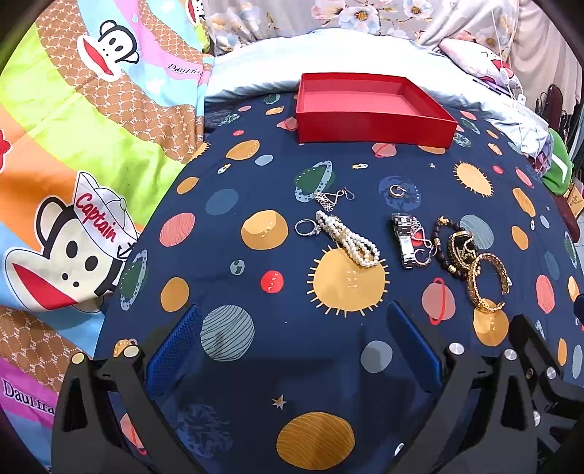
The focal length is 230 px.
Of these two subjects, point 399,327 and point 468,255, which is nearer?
point 399,327

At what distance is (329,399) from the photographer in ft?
0.41

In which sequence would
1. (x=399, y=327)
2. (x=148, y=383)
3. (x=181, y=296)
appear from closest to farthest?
(x=148, y=383), (x=399, y=327), (x=181, y=296)

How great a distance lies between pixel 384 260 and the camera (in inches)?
7.25

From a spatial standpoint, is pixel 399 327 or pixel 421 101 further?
pixel 421 101

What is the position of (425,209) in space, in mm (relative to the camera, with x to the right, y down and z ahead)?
(144, -29, 210)

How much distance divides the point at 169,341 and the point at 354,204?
0.669 feet

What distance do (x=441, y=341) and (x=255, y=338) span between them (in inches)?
5.13

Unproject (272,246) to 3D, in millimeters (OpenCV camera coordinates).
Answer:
(-18, 9, 206)

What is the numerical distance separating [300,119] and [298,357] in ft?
0.89

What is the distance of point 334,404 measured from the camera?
12.3 centimetres

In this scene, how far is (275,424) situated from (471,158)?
41.6 cm

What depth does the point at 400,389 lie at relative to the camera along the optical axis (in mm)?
120

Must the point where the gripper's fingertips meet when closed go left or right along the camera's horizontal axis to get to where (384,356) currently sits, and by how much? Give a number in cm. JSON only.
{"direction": "right", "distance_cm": 6.7}

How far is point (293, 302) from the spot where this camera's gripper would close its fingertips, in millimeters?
46

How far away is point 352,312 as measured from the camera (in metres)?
0.16

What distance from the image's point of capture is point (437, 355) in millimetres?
61

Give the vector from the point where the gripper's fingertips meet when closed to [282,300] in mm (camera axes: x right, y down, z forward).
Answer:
(-8, 16, 44)

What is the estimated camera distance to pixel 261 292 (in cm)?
18.0

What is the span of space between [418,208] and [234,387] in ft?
0.79

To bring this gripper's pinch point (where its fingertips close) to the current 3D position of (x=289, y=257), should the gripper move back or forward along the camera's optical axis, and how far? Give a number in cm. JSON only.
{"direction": "forward", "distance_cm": 6.7}

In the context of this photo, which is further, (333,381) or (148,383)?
(333,381)

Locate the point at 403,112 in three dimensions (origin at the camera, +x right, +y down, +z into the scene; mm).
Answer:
(214, -240, 345)

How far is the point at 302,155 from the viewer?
28.2 centimetres

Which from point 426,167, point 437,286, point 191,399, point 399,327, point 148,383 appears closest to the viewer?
point 148,383

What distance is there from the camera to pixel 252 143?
1.037ft

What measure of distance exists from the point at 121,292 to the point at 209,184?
0.576 ft
